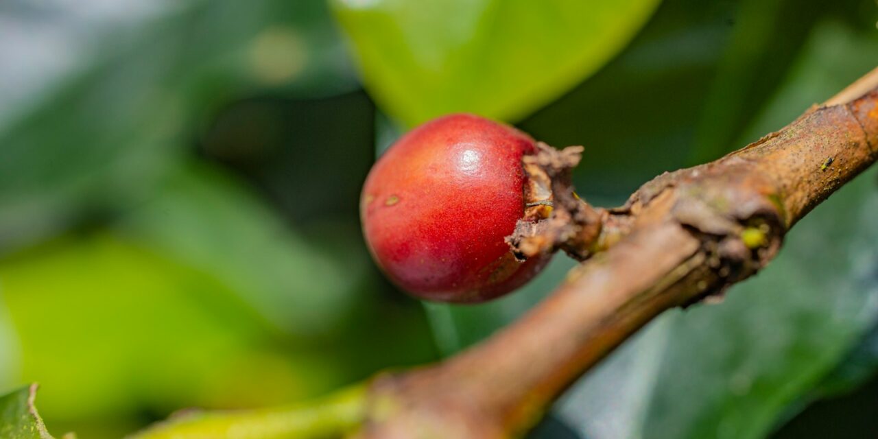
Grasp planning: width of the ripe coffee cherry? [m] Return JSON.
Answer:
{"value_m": 0.015}
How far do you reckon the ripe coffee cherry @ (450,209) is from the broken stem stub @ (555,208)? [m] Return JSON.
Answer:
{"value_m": 0.013}
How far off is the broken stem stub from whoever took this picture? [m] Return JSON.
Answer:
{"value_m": 0.082}
